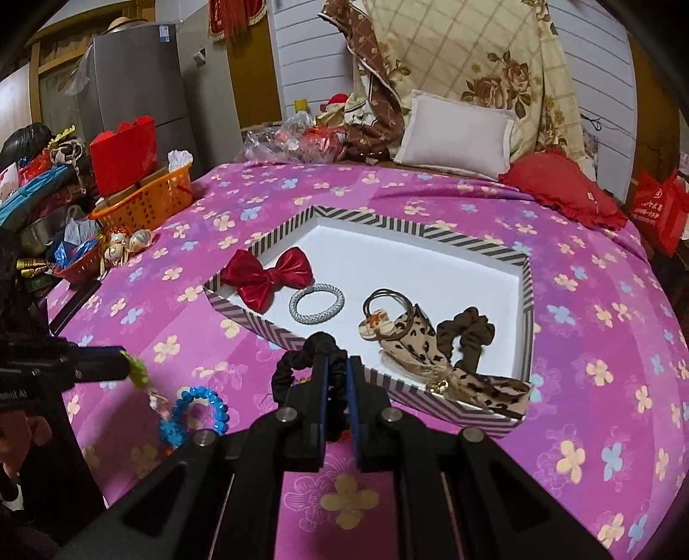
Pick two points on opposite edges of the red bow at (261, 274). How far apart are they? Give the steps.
Real size ~ 9.6 cm
Endpoints: (235, 291), (302, 251)
Size in the image = sqrt((302 - 235)**2 + (291 - 251)**2) = 78 px
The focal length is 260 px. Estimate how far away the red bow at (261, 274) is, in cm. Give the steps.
Depth = focal length * real size / size in the image = 260 * 9.6 / 78 = 32.0 cm
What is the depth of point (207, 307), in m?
0.299
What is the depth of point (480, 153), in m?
0.671
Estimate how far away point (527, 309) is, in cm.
20.7
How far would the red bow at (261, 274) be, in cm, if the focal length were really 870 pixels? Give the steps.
Depth = focal length * real size / size in the image = 870 * 9.6 / 78 = 107.1 cm
